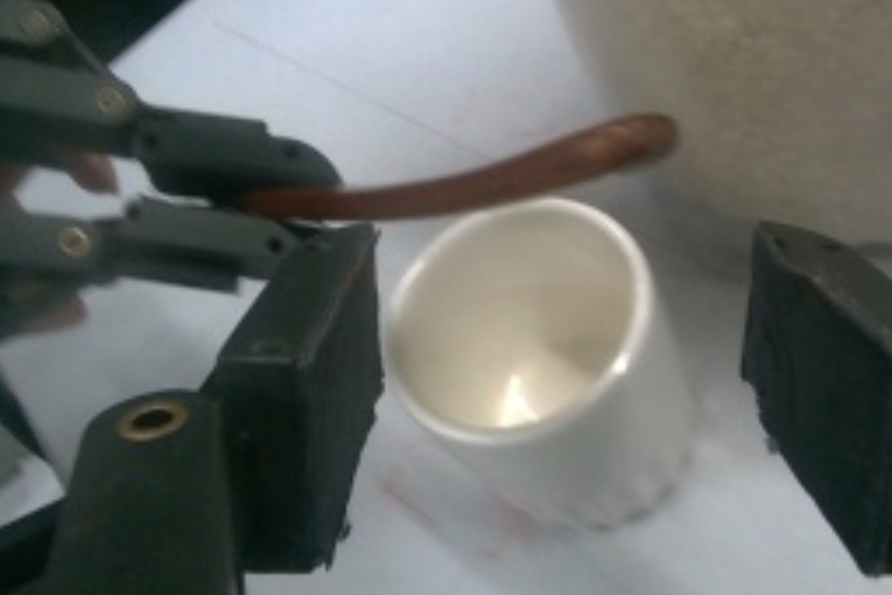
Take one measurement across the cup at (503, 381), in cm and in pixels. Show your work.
Physical size ≈ 5.9 cm
Edges: (408, 411), (669, 332)
Size in the image = √((669 - 408)² + (411 - 332)²) = 273 px
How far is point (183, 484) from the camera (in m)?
0.061
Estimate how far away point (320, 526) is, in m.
0.074
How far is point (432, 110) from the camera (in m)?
0.339
